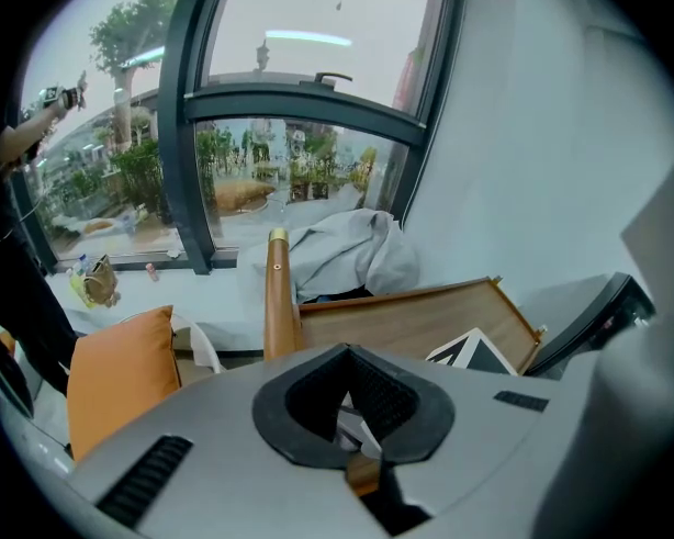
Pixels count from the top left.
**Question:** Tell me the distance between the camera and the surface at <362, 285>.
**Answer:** 56.5 cm

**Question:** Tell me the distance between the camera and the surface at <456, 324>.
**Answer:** 32.1 cm

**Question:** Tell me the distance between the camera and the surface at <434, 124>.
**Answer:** 43.8 cm

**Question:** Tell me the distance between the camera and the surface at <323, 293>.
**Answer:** 57.4 cm

